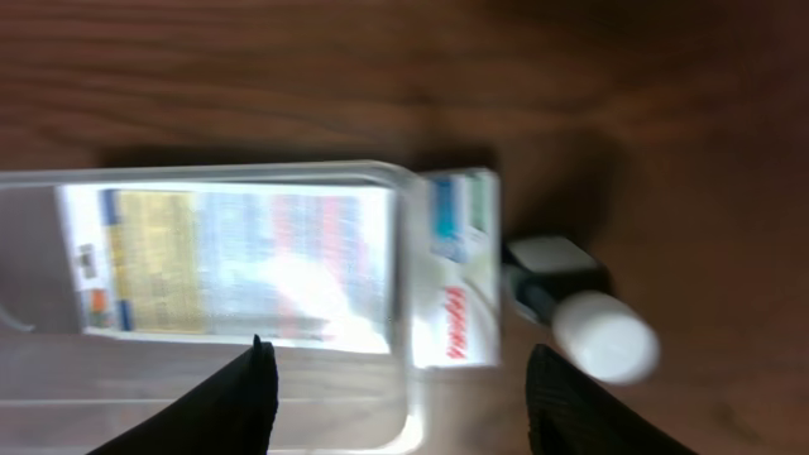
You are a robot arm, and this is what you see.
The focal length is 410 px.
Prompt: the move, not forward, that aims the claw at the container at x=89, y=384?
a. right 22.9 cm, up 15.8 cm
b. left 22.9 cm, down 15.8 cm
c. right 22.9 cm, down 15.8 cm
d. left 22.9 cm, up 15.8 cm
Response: b

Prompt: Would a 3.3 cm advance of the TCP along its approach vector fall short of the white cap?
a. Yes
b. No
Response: a

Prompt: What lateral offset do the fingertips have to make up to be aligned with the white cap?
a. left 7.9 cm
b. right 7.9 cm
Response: b

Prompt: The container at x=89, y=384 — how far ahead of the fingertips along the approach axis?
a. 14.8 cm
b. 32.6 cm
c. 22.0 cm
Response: a

